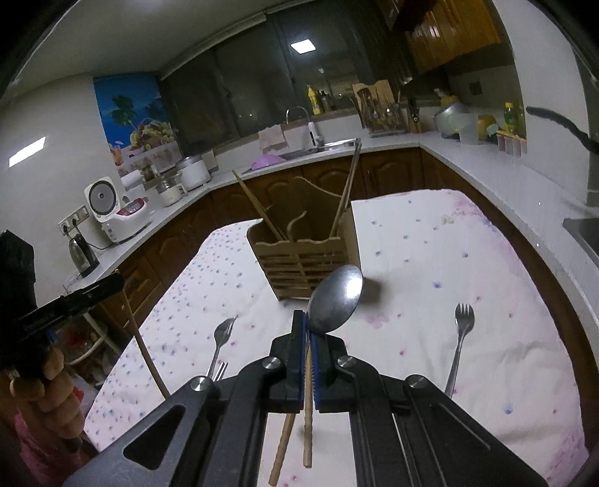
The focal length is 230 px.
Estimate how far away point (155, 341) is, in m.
0.383
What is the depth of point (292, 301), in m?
0.389
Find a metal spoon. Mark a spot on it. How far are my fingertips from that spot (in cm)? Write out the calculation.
Where the fingertips would meet: at (306, 321), depth ≈ 12.9 cm
Metal spoon: at (333, 301), depth ≈ 10.6 cm
Ahead = object depth − fingertip depth = 10.6 − 12.9 = -2.3 cm
Right of the fingertips ≈ 1.3 cm
Down from the fingertips ≈ -1.6 cm
Total distance = √(ahead² + right² + down²) = √((-2.3)² + 1.3² + (-1.6)²) = 3.1 cm
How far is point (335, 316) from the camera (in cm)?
10.1
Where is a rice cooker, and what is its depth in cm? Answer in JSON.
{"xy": [192, 169], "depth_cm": 163.8}
